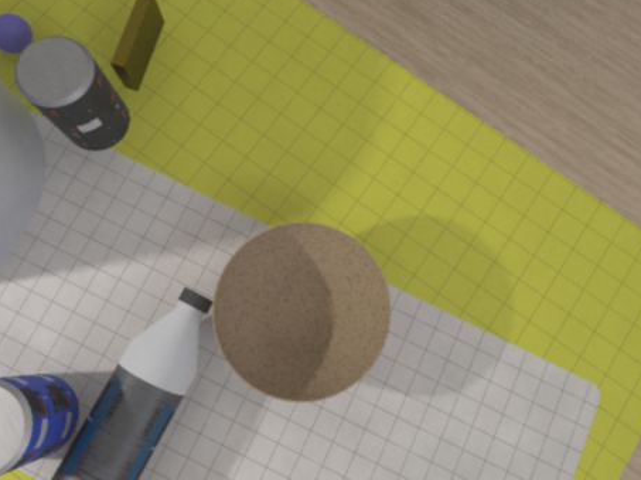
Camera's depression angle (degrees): 79
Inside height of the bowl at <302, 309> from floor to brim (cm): 6.3
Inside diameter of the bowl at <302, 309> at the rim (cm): 15.4
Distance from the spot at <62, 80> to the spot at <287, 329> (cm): 30.1
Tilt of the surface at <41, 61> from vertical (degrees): 90
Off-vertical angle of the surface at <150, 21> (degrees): 1
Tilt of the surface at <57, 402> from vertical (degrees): 0
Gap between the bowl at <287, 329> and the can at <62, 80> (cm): 17.8
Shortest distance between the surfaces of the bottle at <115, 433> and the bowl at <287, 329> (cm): 1.6
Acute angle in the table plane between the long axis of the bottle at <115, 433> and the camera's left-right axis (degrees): 63
